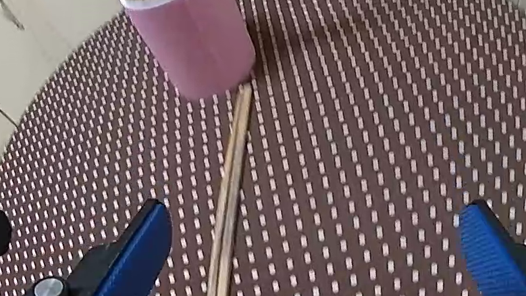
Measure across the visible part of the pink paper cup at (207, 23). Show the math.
Real span ≈ 7.6 cm
Edge pixels: (150, 49), (240, 9)
Span in the image = √((240 − 150)² + (49 − 9)²) = 98 px
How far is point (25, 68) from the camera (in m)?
0.981
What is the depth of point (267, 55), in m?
0.360
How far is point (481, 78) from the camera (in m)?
0.301
